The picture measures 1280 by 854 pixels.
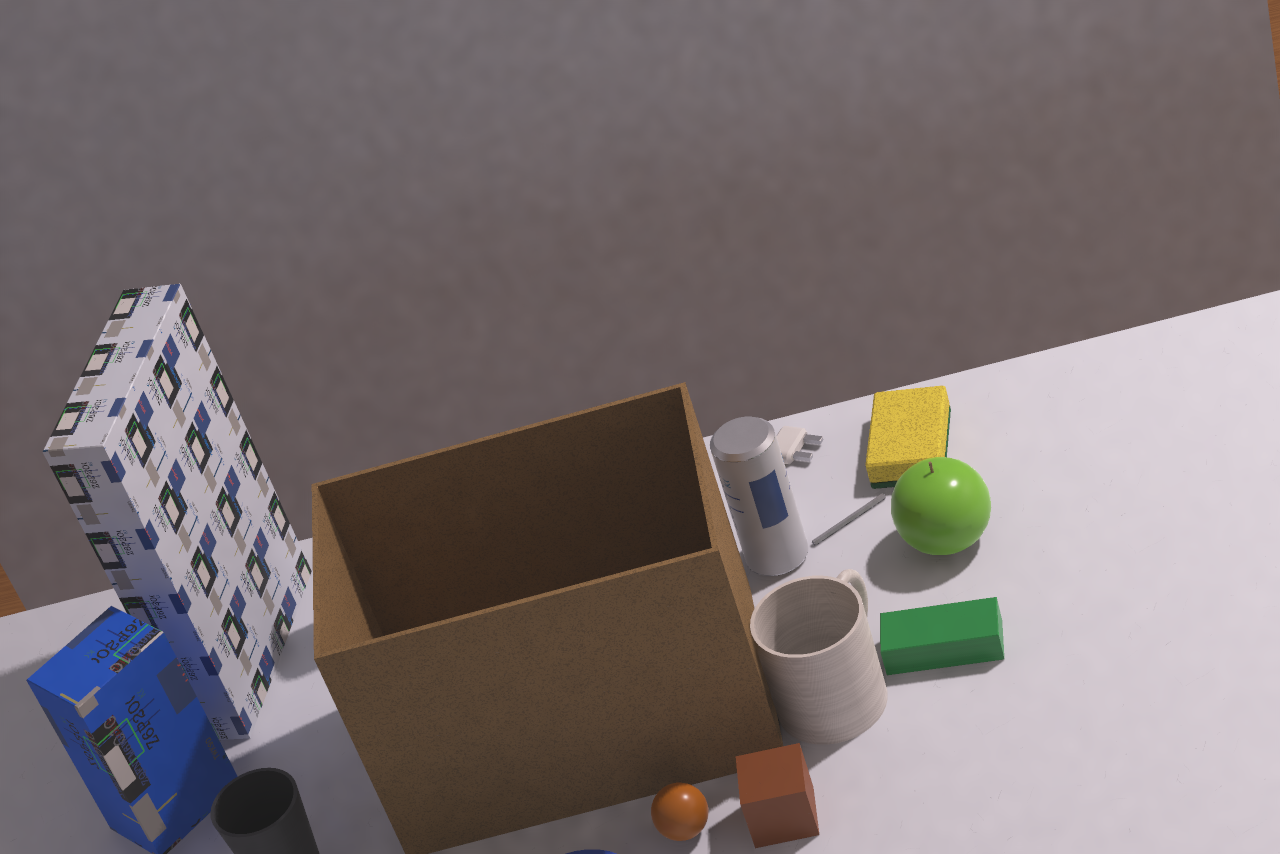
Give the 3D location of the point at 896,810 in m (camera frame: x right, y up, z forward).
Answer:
(0.188, -0.281, 1.944)

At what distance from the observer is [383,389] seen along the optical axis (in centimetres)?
265.3

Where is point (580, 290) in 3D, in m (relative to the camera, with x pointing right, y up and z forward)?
(-0.058, 0.134, 2.599)

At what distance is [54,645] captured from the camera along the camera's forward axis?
2.340 metres

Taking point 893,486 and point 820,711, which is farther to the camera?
point 893,486

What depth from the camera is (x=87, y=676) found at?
2018 mm

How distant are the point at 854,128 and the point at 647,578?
0.763 m

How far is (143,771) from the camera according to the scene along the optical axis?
6.760 ft

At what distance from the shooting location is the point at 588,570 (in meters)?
2.133

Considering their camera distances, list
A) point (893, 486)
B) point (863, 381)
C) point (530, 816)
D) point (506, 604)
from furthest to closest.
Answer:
point (863, 381), point (893, 486), point (530, 816), point (506, 604)

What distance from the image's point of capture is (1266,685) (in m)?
1.945

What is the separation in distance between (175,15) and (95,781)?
710 millimetres

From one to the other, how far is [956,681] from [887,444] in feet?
0.864

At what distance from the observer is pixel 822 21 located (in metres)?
2.436

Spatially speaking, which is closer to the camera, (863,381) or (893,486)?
(893,486)

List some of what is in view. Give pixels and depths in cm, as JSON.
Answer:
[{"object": "ball", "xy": [679, 811], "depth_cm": 194.7}]

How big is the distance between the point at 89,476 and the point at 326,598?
0.679 feet

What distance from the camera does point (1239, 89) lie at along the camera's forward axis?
2.519 meters
